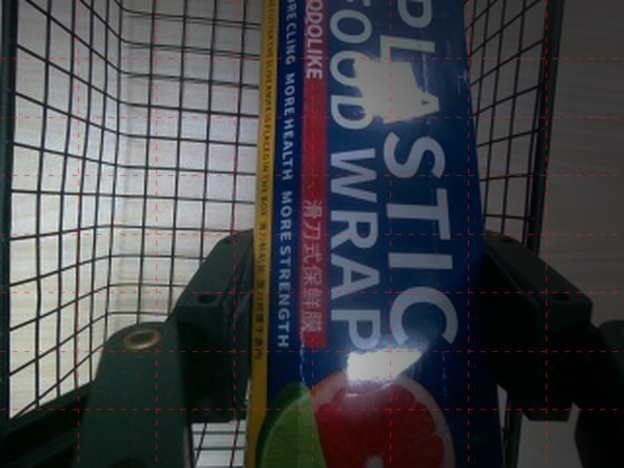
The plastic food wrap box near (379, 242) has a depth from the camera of 0.078 meters.
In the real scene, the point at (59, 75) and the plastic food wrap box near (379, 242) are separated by 0.172 meters, point to point.
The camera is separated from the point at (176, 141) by 0.187 meters.
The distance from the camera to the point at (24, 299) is 0.186 meters.
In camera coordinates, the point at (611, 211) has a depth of 0.208 meters.
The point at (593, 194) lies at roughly 0.207 meters from the camera.
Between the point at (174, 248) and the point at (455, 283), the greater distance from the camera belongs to the point at (174, 248).
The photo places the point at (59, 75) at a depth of 0.181 meters.
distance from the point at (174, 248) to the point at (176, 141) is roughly 0.047 meters
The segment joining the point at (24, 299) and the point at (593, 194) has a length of 0.271 meters.
